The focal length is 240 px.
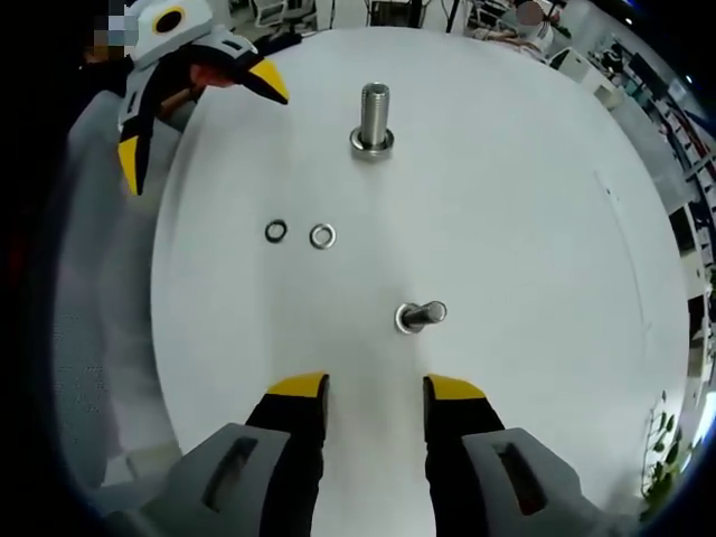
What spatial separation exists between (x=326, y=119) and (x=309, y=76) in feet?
0.373

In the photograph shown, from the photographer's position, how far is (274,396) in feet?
0.275

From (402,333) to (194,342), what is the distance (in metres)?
0.160

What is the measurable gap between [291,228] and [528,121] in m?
0.340

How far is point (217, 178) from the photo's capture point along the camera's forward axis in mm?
183

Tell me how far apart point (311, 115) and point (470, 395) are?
10.41 inches

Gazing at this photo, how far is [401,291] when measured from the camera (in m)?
0.160

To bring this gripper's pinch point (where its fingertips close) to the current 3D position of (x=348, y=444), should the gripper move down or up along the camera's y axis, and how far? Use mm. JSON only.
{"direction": "down", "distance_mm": 55}

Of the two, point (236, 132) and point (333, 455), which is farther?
point (236, 132)

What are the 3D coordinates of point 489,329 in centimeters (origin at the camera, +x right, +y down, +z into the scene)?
(9.0, 4.0, 15.4)

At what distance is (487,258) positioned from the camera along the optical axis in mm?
167

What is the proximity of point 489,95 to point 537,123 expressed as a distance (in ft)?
0.268

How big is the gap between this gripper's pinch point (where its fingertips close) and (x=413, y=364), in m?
0.035

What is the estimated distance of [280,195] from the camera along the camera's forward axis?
17.7cm

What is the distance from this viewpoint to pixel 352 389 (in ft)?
0.468

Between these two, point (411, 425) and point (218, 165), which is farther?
point (218, 165)

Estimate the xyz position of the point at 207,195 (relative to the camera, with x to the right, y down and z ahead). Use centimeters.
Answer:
(-14.8, -7.4, 17.8)

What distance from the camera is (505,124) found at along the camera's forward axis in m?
0.213

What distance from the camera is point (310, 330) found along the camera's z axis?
5.97 inches

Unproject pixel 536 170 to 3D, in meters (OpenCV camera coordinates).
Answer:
(0.190, -0.115, 0.196)

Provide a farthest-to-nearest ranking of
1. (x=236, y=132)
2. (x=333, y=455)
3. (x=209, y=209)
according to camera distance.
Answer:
(x=236, y=132), (x=209, y=209), (x=333, y=455)

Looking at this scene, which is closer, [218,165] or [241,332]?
[241,332]

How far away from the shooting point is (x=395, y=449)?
0.131 meters

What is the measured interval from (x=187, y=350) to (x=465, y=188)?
269 mm

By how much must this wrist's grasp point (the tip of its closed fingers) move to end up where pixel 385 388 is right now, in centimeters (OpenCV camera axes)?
(0.9, 1.3, 1.8)

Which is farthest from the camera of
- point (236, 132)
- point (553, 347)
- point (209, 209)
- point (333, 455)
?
point (236, 132)

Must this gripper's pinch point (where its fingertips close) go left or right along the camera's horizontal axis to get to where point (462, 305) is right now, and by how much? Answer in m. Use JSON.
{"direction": "right", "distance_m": 0.064}
